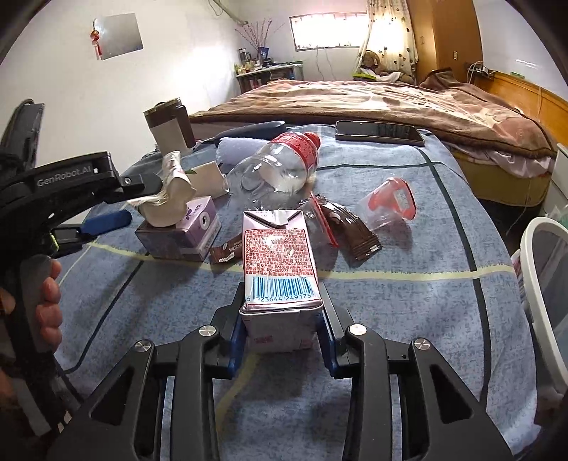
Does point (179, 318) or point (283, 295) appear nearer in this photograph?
point (283, 295)

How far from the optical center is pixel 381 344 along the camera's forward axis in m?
0.07

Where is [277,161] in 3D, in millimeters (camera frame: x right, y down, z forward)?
(0, -68, 193)

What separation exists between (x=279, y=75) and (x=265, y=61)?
0.928 ft

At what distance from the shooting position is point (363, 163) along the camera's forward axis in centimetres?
25.4

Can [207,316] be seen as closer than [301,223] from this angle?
No

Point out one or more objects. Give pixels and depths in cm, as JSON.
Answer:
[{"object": "pink drink carton", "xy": [279, 262], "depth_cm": 10.1}, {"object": "blue cloth", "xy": [391, 319], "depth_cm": 11.6}]

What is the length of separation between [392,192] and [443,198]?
8.4 centimetres

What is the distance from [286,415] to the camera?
0.283 ft

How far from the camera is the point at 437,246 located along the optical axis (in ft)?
0.48

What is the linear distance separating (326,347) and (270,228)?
68mm

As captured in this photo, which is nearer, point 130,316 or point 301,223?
point 301,223

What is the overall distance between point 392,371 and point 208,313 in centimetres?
12.5

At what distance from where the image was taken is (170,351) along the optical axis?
2.71 inches

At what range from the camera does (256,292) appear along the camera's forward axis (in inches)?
3.47

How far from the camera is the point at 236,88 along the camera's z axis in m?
2.12

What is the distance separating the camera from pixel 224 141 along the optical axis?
308 mm

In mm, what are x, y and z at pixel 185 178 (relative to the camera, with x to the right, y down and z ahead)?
(-72, -44, 156)
